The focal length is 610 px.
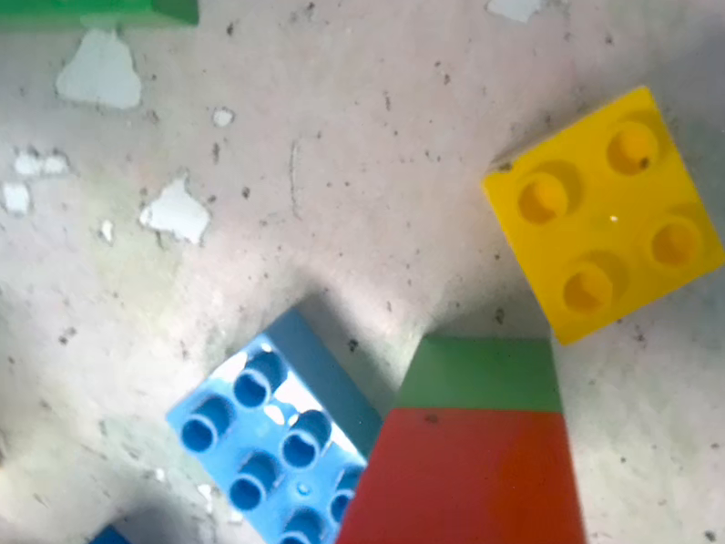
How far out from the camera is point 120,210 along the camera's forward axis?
0.165m

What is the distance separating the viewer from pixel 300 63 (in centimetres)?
14.7

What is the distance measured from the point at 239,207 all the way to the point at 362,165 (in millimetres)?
33

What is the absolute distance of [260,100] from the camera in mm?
151

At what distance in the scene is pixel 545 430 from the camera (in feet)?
0.341

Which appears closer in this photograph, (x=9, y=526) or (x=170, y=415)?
(x=170, y=415)

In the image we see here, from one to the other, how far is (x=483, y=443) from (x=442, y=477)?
1.2 cm

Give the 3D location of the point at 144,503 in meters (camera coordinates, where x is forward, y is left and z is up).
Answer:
(0.180, 0.056, -0.057)

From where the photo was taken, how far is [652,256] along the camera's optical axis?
9.7 cm

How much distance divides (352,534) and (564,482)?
32 mm

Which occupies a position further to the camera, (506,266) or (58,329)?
(58,329)

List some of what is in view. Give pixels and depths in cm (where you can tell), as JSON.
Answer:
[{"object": "yellow square brick", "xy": [602, 213], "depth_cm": 9.9}, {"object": "green base brick", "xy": [479, 374]}, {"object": "red square brick", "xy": [460, 477], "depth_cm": 9.2}]

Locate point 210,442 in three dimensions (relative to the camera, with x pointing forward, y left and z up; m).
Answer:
(0.148, 0.032, -0.035)

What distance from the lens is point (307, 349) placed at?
15.2 centimetres

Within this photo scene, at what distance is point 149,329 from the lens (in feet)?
0.557

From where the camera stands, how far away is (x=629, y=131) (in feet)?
0.313

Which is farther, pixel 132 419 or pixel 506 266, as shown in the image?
pixel 132 419

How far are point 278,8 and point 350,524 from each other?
109 millimetres
